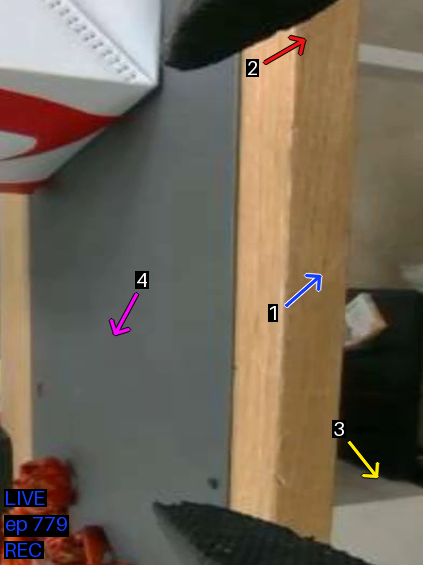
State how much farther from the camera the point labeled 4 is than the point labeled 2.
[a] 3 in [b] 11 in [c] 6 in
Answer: c
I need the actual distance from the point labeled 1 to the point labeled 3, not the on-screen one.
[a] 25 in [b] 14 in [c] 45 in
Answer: c
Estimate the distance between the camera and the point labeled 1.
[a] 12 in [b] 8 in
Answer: b
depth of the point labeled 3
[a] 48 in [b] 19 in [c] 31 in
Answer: a
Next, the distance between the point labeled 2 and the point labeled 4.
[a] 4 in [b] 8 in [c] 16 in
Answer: b
